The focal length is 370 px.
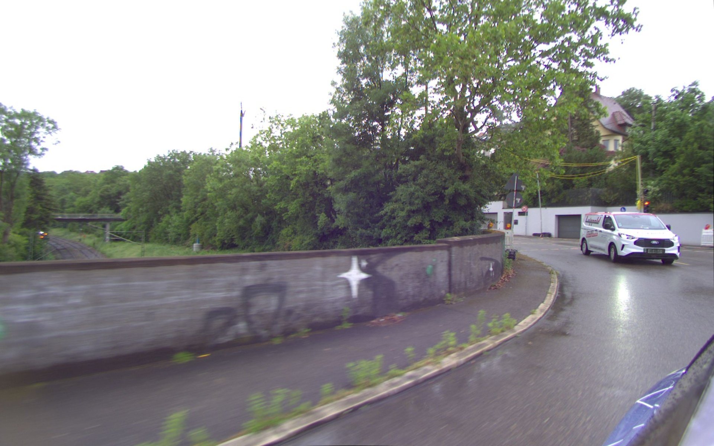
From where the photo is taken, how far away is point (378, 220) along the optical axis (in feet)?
65.5

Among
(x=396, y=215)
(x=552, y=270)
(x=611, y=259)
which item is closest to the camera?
(x=552, y=270)

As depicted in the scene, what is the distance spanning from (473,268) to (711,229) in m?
23.6

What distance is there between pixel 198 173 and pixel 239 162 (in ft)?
44.1

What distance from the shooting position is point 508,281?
877 cm

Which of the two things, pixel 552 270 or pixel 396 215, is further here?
pixel 396 215

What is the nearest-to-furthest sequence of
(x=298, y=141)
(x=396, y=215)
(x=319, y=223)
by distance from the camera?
1. (x=396, y=215)
2. (x=319, y=223)
3. (x=298, y=141)

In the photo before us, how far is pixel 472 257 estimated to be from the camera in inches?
280

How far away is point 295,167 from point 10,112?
36058mm

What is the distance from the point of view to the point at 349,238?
92.9 feet

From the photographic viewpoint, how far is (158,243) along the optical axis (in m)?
69.8

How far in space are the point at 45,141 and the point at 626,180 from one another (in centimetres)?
6344

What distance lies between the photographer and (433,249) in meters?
6.16

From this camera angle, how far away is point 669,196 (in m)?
26.1

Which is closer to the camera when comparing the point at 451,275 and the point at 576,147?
the point at 451,275

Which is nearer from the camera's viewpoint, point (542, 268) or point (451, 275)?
point (451, 275)

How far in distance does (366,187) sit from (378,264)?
44.5 feet

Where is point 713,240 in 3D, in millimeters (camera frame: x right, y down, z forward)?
(21027, 1196, 21467)

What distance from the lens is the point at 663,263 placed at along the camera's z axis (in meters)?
13.4

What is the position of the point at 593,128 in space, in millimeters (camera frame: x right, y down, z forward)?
(24682, -8885, 37726)

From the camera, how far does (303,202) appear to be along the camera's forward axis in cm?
2989

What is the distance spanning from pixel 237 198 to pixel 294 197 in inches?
357

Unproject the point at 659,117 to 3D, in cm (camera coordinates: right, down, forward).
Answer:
(2381, -758, 2864)
